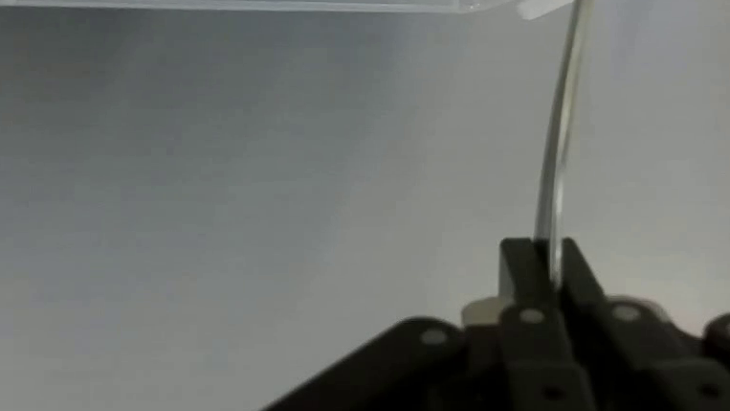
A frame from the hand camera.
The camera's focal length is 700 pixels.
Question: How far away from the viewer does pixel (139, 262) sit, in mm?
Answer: approximately 480 mm

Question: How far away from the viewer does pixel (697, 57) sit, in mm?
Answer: approximately 1026 mm

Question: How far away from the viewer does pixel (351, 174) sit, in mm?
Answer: approximately 587 mm

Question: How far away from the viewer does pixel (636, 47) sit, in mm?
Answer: approximately 913 mm

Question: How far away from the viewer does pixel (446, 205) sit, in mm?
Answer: approximately 650 mm

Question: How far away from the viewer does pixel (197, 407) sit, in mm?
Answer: approximately 497 mm

